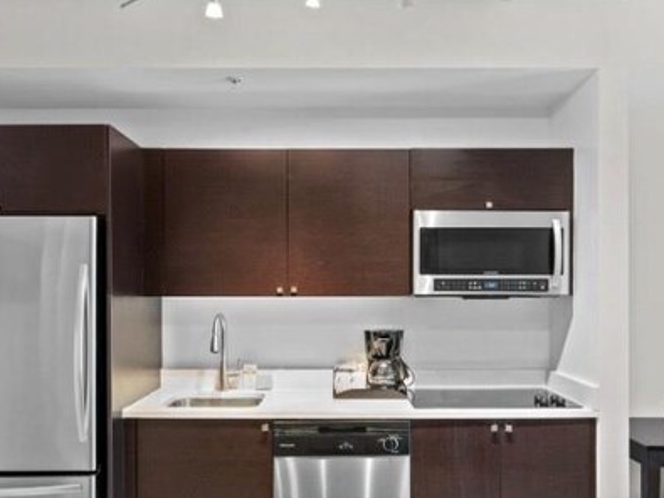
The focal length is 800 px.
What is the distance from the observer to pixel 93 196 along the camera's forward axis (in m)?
3.03

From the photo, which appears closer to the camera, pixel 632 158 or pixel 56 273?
pixel 56 273

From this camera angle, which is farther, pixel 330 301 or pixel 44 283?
pixel 330 301

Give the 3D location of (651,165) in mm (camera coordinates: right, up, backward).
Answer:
(1582, 409, -4051)

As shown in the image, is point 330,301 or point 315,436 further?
point 330,301

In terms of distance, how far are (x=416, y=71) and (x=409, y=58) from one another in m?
0.06

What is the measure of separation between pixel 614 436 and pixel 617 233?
2.68 ft

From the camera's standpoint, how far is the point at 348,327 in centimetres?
391

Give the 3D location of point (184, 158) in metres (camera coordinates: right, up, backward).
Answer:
(-0.66, 0.40, -3.57)

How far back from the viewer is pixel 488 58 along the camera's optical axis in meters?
3.24

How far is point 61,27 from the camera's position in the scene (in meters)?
3.19

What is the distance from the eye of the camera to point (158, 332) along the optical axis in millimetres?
3824

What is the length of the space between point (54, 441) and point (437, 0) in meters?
2.26

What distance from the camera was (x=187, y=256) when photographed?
356 cm

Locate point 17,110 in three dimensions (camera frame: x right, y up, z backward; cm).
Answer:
(-151, 66, -383)

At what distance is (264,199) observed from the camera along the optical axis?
11.7 ft

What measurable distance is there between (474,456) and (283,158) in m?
1.51

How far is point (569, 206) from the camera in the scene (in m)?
3.58

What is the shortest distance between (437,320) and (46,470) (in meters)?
1.93

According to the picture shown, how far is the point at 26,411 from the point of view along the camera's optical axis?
2924 mm

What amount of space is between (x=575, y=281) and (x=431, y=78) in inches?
43.1
